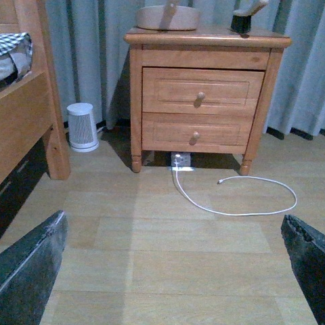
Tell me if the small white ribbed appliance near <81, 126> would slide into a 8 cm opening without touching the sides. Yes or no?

No.

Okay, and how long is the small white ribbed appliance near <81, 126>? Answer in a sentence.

A ruler laid along the small white ribbed appliance near <81, 126> would read about 20.8 cm.

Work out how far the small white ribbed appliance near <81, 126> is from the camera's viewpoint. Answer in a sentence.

Looking through the camera, the small white ribbed appliance near <81, 126> is about 112.5 cm away.

